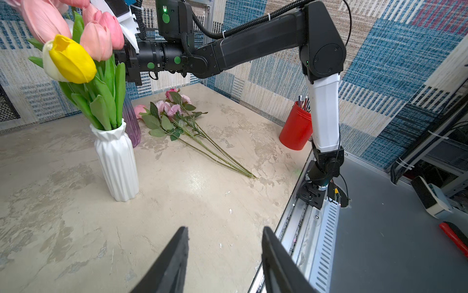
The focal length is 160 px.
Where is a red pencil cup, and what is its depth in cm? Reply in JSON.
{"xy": [296, 132], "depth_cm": 62.7}
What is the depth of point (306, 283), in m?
0.06
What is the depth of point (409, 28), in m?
0.50
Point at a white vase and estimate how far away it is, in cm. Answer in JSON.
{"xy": [112, 143], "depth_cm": 28.7}
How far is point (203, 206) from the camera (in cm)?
40.6
